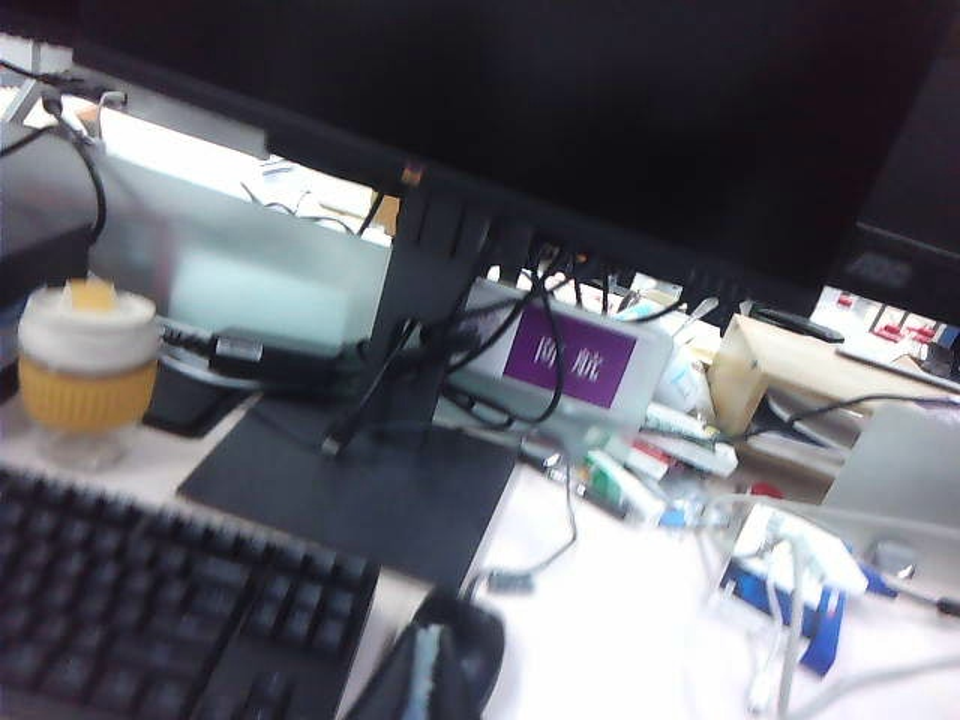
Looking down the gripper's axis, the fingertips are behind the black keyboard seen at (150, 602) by 20.1 centimeters.
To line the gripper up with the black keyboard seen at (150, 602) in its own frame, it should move 18.2 centimeters to the left and 22.1 centimeters down.
